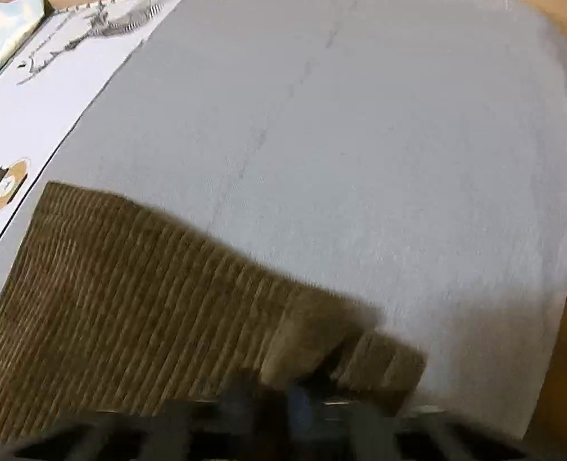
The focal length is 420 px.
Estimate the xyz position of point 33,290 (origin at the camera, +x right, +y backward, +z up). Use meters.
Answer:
(-0.153, -0.223, -0.033)

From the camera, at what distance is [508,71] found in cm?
23.9

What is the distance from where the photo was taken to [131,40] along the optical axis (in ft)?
1.297

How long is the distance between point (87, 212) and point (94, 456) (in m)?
0.196

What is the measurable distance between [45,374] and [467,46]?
330 millimetres

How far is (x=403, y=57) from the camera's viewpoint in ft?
0.877

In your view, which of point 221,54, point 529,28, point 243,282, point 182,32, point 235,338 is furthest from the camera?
point 182,32

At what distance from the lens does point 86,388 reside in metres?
0.170

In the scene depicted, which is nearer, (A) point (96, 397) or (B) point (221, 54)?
(A) point (96, 397)

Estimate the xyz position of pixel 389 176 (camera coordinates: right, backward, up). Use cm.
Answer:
(5.6, -21.9, 2.9)

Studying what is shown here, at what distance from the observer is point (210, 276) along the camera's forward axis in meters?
0.195

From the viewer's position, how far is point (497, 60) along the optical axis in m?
0.246

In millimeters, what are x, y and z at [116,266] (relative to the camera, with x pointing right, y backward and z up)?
(-89, -212, -18)

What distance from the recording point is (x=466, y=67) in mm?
248

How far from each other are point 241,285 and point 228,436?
10.4cm

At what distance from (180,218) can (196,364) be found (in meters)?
0.104

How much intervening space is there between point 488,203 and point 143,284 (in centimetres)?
17.9

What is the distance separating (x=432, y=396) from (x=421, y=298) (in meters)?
0.045

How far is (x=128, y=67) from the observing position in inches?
14.35

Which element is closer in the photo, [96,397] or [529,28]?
[96,397]

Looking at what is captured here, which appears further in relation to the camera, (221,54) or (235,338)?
(221,54)

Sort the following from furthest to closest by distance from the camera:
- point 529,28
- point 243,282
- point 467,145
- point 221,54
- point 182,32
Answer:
point 182,32 → point 221,54 → point 529,28 → point 467,145 → point 243,282

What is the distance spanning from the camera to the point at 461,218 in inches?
7.70
